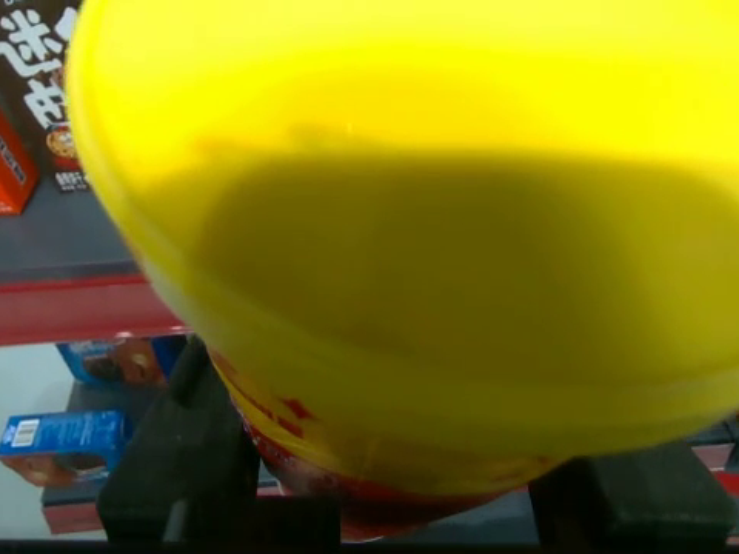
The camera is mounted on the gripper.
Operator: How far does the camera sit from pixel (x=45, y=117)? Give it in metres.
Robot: 0.284 m
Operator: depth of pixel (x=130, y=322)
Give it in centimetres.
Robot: 29.1 cm
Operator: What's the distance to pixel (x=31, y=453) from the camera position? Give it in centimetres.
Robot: 54.0 cm
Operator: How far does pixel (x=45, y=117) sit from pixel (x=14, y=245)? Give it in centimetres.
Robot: 7.8 cm
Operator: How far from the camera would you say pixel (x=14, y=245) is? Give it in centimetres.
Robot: 29.4 cm
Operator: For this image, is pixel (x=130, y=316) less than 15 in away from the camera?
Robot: yes
